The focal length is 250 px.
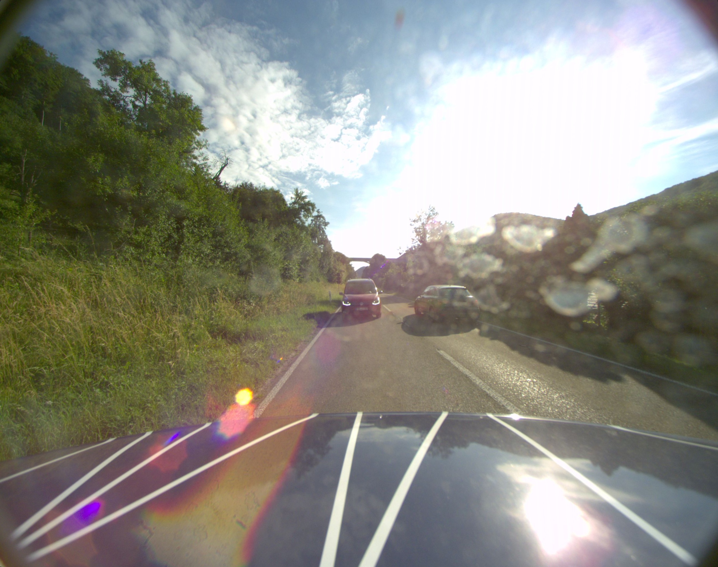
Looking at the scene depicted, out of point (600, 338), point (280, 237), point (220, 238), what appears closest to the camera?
point (600, 338)

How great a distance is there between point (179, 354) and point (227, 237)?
304 inches

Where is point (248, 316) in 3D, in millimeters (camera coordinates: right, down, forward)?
(-3704, 1008, 8355)

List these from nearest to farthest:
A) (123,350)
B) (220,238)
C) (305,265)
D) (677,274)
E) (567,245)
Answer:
(123,350)
(677,274)
(567,245)
(220,238)
(305,265)

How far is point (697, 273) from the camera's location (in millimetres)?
5926

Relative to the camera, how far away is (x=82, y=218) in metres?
6.65

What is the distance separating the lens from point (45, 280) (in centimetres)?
469

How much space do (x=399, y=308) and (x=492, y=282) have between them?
608 centimetres

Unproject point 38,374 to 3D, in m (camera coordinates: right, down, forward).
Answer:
(-3.68, 1.00, 2.88)

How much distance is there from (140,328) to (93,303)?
0.94 meters

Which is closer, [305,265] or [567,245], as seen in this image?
[567,245]

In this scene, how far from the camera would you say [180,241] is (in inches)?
355

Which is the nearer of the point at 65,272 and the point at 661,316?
the point at 65,272

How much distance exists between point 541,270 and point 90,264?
611 inches

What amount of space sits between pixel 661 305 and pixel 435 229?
3155 cm

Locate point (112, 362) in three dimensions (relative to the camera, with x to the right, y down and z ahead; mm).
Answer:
(-3616, 1110, 3682)

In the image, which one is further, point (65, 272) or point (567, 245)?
point (567, 245)

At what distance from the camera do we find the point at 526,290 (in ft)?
39.9

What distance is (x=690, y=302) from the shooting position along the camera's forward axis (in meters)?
6.62

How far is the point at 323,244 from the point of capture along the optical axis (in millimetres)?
41787

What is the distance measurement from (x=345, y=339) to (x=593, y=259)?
9523mm

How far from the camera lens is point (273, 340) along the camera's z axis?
6677mm

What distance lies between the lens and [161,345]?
4.66 meters
